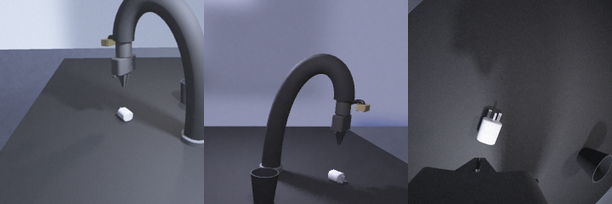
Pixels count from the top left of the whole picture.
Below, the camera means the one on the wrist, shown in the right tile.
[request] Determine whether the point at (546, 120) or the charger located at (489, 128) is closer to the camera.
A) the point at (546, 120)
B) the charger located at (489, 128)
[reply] B
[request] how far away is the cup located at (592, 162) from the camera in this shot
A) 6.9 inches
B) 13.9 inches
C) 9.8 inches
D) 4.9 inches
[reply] C
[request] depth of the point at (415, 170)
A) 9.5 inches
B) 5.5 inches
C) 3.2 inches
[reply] A
